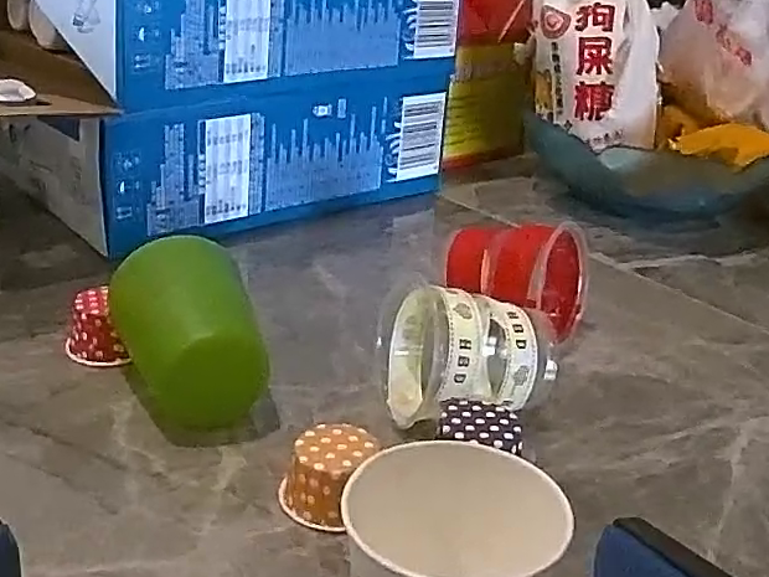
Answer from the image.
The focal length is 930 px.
Prompt: Dragging the mouse pointer from the orange dotted cup near 315,474 to the white paper cup near 453,530 in this image, which way would it move, left or right?
Response: Right.

Prompt: Does moving the orange dotted cup near 315,474 a short way to the left in the image take it farther from the green cup near 184,317?
Response: No.

